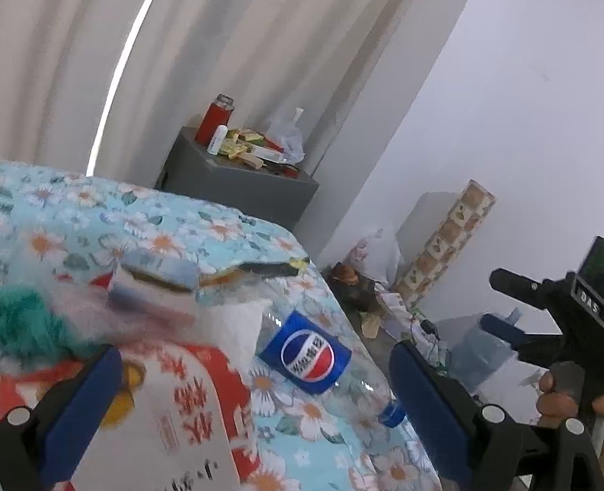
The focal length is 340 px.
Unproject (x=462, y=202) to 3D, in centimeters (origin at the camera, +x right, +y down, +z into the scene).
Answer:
(76.9, -20.6, 146.5)

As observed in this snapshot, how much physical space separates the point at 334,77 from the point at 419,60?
1.411ft

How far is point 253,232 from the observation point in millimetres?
577

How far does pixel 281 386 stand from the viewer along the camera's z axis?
0.317 meters

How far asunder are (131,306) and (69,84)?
94.4 centimetres

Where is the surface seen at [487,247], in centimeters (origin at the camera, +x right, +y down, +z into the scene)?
(96.6, 0.2, 154.5)

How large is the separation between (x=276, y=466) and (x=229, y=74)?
4.234 feet

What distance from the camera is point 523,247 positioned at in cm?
142.1

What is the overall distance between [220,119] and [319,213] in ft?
2.199

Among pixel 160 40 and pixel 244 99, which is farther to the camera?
pixel 244 99

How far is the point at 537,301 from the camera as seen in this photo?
20.6 centimetres

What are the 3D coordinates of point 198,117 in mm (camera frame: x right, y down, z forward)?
(-385, -496, 1181)

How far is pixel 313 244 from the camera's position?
158.8 cm

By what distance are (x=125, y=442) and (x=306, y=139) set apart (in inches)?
63.93

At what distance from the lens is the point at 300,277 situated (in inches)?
21.28

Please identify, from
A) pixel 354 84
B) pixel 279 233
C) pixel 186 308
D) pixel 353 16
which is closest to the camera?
pixel 186 308

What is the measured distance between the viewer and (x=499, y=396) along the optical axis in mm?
1429

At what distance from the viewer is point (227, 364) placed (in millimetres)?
216

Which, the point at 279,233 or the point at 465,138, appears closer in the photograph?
the point at 279,233

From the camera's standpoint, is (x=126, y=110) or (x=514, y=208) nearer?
(x=126, y=110)

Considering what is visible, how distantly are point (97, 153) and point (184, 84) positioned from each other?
375 millimetres

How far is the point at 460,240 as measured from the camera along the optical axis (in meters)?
1.495

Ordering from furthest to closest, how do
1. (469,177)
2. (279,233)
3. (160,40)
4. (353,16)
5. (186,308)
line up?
(469,177)
(353,16)
(160,40)
(279,233)
(186,308)
